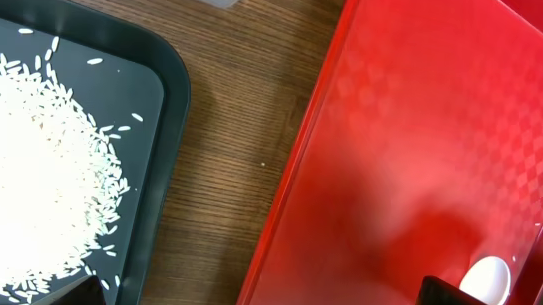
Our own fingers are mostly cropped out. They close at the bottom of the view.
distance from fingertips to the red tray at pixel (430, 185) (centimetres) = 20.9
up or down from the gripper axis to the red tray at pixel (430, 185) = down
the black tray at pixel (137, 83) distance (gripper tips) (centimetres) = 13.3
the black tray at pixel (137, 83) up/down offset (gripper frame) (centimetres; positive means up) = 4.2
